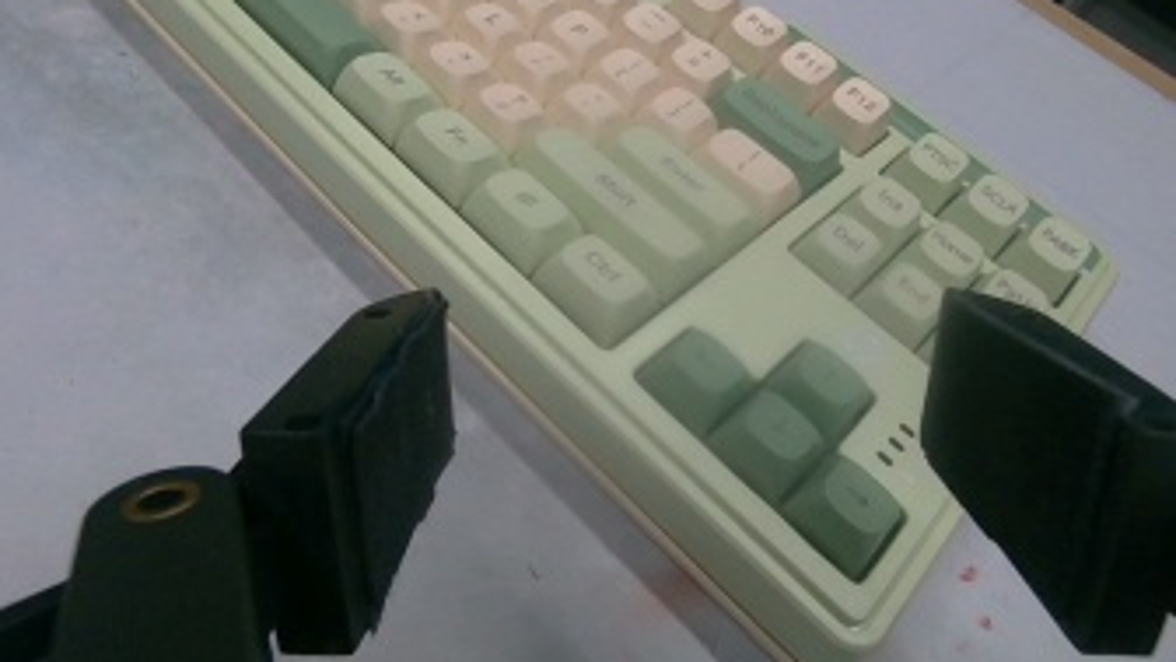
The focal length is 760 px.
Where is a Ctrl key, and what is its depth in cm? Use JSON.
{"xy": [600, 292], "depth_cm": 15.5}
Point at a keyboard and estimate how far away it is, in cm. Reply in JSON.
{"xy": [694, 222], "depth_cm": 17.6}
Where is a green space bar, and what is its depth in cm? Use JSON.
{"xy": [316, 29], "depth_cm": 18.2}
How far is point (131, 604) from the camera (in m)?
0.06
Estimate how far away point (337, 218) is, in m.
0.18
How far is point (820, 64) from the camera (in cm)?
21.8
